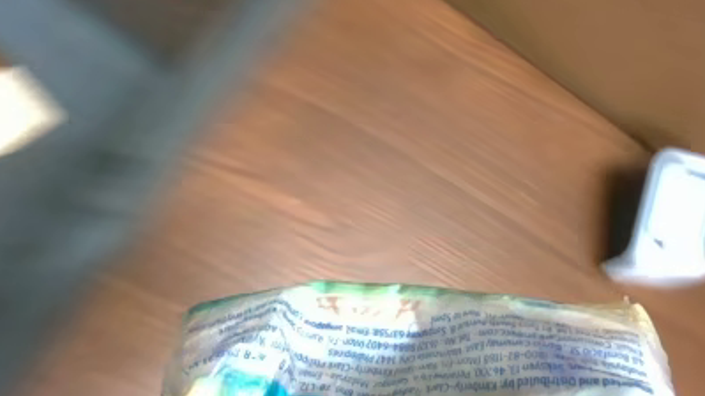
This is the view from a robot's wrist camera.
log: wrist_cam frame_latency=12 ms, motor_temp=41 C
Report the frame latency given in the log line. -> 12 ms
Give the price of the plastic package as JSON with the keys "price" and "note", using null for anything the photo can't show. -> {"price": null, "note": "The price can't be told from this photo."}
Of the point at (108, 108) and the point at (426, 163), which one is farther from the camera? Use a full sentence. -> Comparing the point at (426, 163) with the point at (108, 108), the object at greater depth is the point at (426, 163).
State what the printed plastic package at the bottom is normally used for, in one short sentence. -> It is normally used to hold and protect a product for sale.
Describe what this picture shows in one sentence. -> A shiny plastic package covered in small printed text lies at the bottom of the view over a brown wood-grain surface, with a white object at the right and a blurred grey shape at the left.
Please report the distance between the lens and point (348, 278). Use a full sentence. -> Relative to the camera, point (348, 278) sits at a depth of 0.501 metres.
